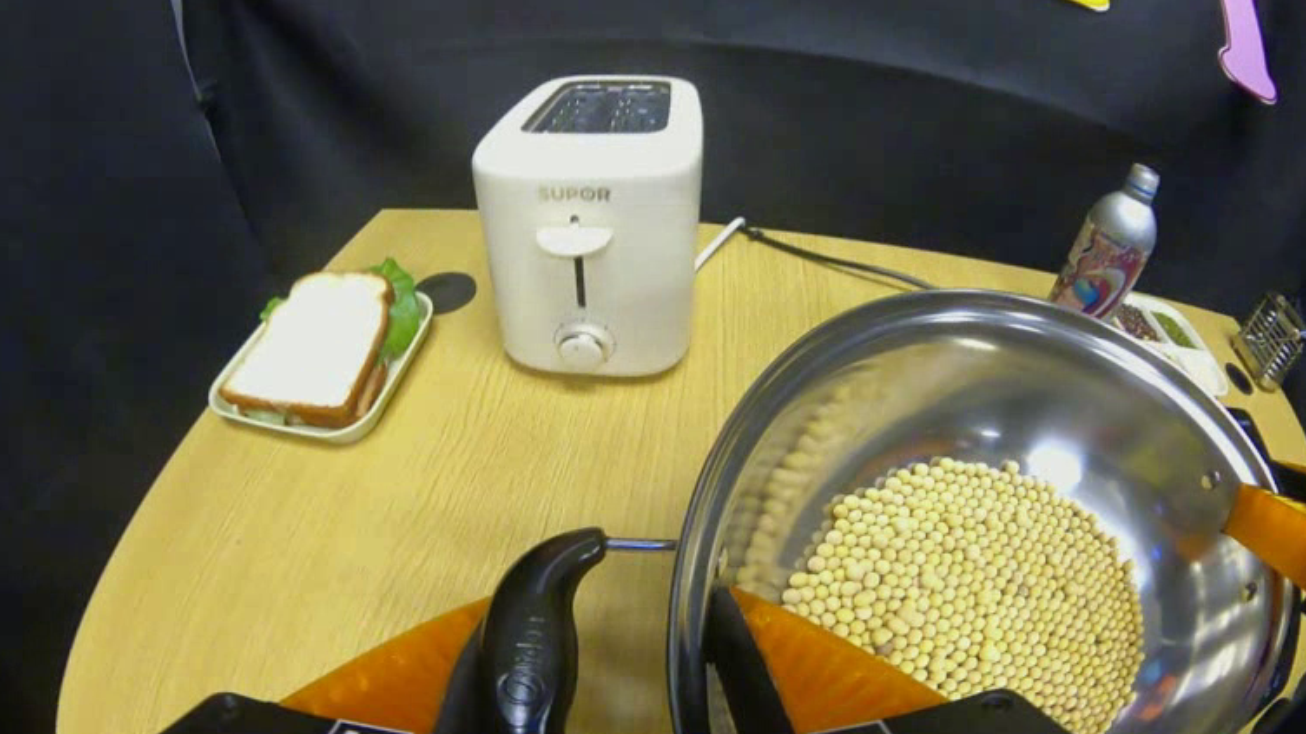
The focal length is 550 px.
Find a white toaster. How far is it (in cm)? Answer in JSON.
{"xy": [591, 155], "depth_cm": 25.6}
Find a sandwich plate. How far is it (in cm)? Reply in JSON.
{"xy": [351, 432], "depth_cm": 29.7}
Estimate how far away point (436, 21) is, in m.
0.43
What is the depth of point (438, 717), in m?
0.08
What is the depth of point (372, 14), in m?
0.41
